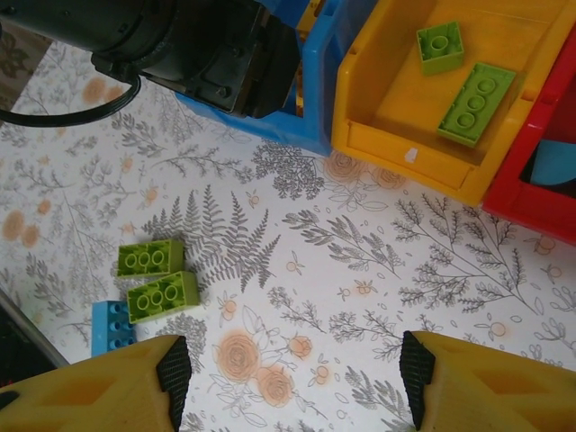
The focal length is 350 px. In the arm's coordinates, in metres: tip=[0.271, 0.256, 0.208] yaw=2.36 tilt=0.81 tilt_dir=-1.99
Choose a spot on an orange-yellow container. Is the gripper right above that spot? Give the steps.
Orange-yellow container: pixel (404, 152)
Where the gripper would land: (381, 333)
Offset right in the picture ~ 0.033 m
Offset up in the picture ~ 0.124 m
Picture right, in the arm's axes = (cos(yaw), sin(yaw)) = (cos(2.36), sin(2.36)) = (-0.710, 0.704)
Picture up, in the arm's axes = (-sin(yaw), cos(yaw)) = (-0.704, -0.710)
Move = offset right * picture right + offset up * picture up = 0.033 * (-0.710, 0.704) + 0.124 * (-0.704, -0.710) = (-0.111, -0.065) m
Goal = tip + move = (0.271, 0.256) + (-0.111, -0.065) = (0.160, 0.191) m
Distance to move = sqrt((-0.111)**2 + (-0.065)**2) = 0.129 m
Lined up (within 0.02 m)? 0.129 >= 0.02, so no
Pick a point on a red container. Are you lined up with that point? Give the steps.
Red container: pixel (531, 193)
Where the gripper would land: (381, 333)
Offset right in the picture ~ 0.104 m
Offset up in the picture ~ 0.080 m
Picture right, in the arm's axes = (cos(yaw), sin(yaw)) = (cos(2.36), sin(2.36)) = (-0.710, 0.704)
Picture up, in the arm's axes = (-sin(yaw), cos(yaw)) = (-0.704, -0.710)
Move = offset right * picture right + offset up * picture up = 0.104 * (-0.710, 0.704) + 0.080 * (-0.704, -0.710) = (-0.130, 0.016) m
Goal = tip + move = (0.271, 0.256) + (-0.130, 0.016) = (0.141, 0.272) m
Distance to move = sqrt((-0.130)**2 + 0.016**2) = 0.131 m
Lined up (within 0.02 m)? 0.131 >= 0.02, so no
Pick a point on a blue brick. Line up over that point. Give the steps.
Blue brick: pixel (112, 326)
Where the gripper would land: (381, 333)
Offset right in the picture ~ -0.236 m
Offset up in the picture ~ 0.008 m
Picture right, in the arm's axes = (cos(yaw), sin(yaw)) = (cos(2.36), sin(2.36)) = (-0.710, 0.704)
Picture up, in the arm's axes = (-sin(yaw), cos(yaw)) = (-0.704, -0.710)
Move = offset right * picture right + offset up * picture up = -0.236 * (-0.710, 0.704) + 0.008 * (-0.704, -0.710) = (0.162, -0.172) m
Goal = tip + move = (0.271, 0.256) + (0.162, -0.172) = (0.433, 0.084) m
Distance to move = sqrt(0.162**2 + (-0.172)**2) = 0.236 m
Lined up already (within 0.02 m)? 0.236 >= 0.02, so no
